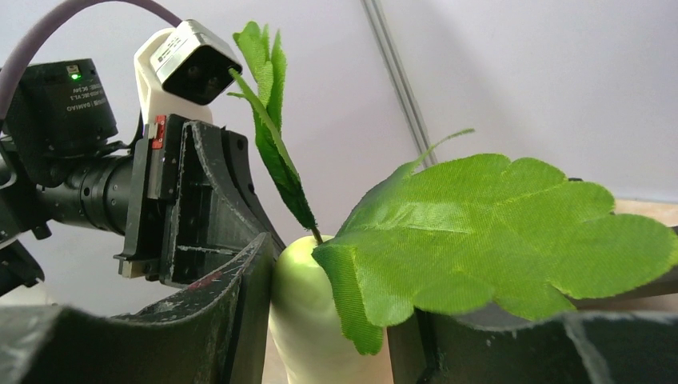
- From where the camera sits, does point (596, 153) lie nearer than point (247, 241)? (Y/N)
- N
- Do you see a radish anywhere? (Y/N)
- Y
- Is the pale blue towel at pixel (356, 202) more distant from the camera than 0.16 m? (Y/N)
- pale blue towel not found
